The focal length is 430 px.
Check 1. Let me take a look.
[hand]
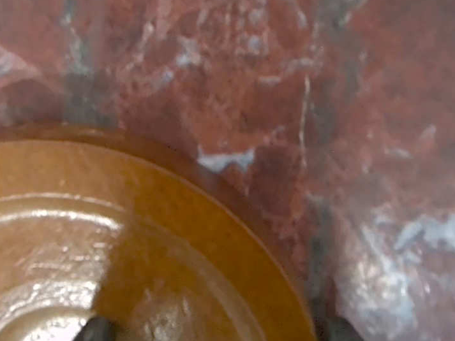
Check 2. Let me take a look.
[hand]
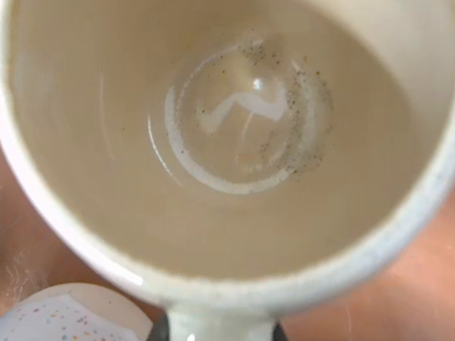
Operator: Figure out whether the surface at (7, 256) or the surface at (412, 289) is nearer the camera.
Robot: the surface at (412, 289)
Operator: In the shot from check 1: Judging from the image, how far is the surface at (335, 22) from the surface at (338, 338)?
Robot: 57 millimeters
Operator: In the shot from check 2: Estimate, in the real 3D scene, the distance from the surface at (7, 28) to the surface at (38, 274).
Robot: 167 millimeters
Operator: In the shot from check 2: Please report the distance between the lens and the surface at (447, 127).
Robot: 69 millimeters
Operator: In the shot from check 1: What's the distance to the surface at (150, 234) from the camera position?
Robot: 86 millimeters
